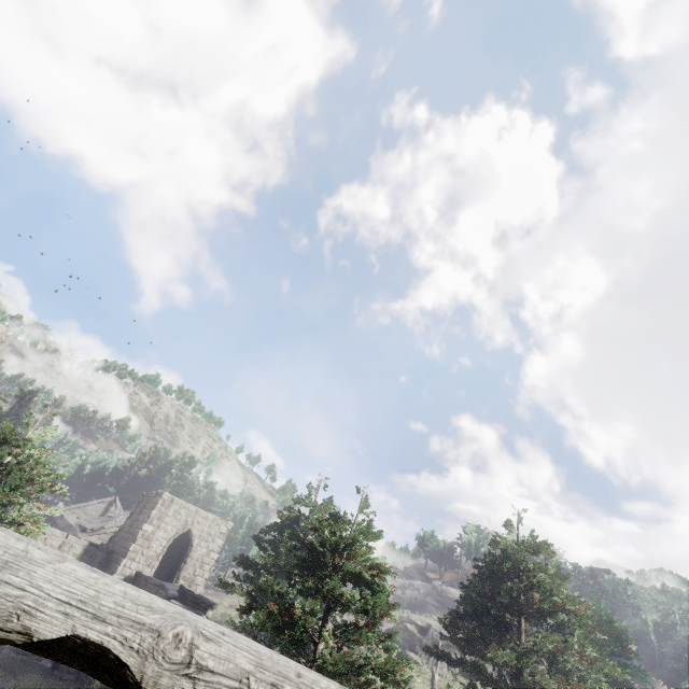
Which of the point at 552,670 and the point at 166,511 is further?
the point at 166,511

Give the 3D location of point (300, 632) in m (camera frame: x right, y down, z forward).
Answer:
(-1.19, 7.84, 9.38)

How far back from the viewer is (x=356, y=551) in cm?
1145

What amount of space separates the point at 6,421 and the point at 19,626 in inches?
613

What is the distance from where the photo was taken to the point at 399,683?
8.74 meters

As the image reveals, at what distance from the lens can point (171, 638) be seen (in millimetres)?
2146

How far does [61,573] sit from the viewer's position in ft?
6.44

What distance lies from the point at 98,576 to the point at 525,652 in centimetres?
2003

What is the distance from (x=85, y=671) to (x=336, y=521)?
37.6ft

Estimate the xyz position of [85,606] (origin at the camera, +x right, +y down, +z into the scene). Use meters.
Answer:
(-1.46, 1.48, 1.95)

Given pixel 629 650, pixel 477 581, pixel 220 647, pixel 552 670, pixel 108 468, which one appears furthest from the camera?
pixel 108 468

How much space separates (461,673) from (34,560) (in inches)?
2000

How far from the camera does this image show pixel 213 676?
2.21 metres

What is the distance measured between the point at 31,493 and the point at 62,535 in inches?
521

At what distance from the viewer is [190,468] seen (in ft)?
189

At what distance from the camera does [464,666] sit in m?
14.9

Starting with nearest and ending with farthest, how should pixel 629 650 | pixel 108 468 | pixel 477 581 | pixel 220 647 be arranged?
pixel 220 647 → pixel 477 581 → pixel 629 650 → pixel 108 468

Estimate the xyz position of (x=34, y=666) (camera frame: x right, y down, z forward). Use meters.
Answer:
(-16.83, 17.53, 18.73)

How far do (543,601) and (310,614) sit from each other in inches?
514

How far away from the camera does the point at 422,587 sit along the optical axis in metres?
75.6

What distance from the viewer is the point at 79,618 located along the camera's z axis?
1.91 meters

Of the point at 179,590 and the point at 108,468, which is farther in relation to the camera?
the point at 108,468

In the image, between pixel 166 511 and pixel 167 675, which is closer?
pixel 167 675
